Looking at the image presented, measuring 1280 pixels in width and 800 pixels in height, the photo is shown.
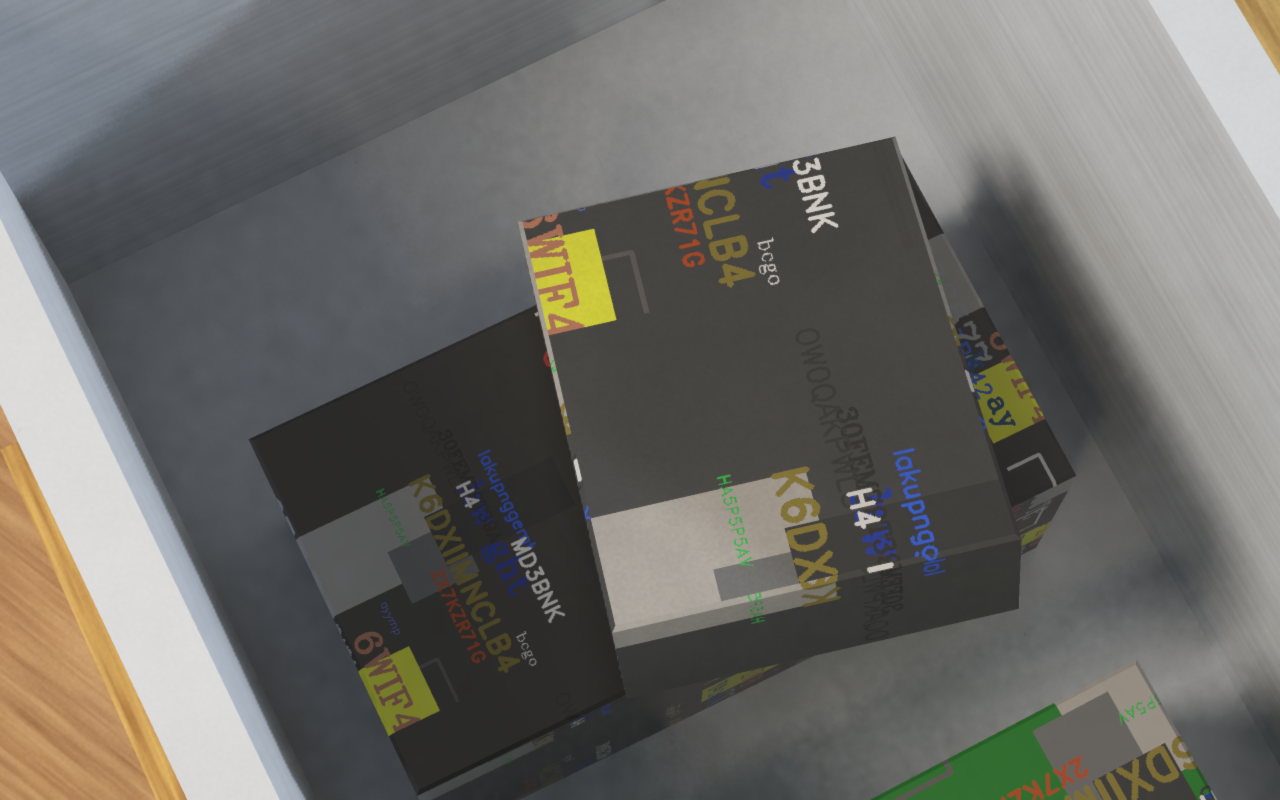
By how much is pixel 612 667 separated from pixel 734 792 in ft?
0.223

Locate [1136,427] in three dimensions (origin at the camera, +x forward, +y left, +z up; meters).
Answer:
(0.603, -0.098, -0.005)

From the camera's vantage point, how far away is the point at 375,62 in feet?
2.027

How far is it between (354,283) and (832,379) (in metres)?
0.147

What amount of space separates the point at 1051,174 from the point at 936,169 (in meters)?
0.077

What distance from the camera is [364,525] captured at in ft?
1.865

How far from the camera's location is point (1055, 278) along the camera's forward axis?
1.995 feet

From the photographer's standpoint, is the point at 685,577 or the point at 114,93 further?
the point at 114,93

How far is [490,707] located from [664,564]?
5.9 cm

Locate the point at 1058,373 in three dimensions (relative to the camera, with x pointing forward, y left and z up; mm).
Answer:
(639, -87, 6)

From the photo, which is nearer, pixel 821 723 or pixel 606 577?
pixel 606 577

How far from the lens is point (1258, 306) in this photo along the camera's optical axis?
0.502 m

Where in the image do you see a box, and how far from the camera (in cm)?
(770, 418), 53.1 cm

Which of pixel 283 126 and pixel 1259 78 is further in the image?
pixel 283 126

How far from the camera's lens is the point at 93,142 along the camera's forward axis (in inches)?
23.11

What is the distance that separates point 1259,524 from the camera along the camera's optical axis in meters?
0.556

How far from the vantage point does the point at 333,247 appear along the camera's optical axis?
64.8cm

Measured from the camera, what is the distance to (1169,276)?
0.539m
